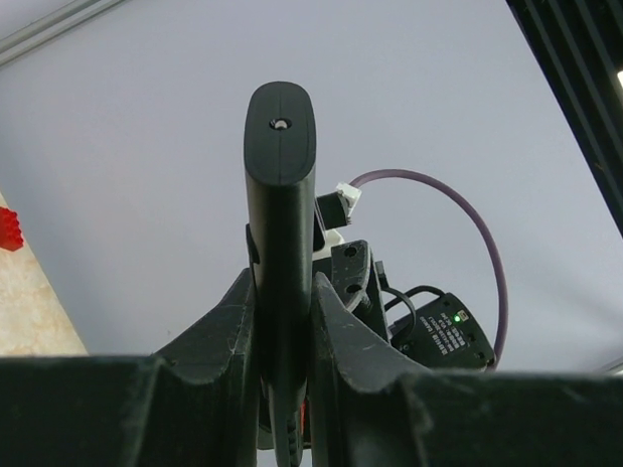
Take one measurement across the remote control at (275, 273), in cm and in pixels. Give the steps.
True size: about 1.3 cm
Edge pixels: (254, 274), (311, 273)
Size in pixels = sqrt((311 - 254)^2 + (274 - 273)^2) = 57 px
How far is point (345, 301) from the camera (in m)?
0.22
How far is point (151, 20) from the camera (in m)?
0.78
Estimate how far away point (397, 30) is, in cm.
77.5
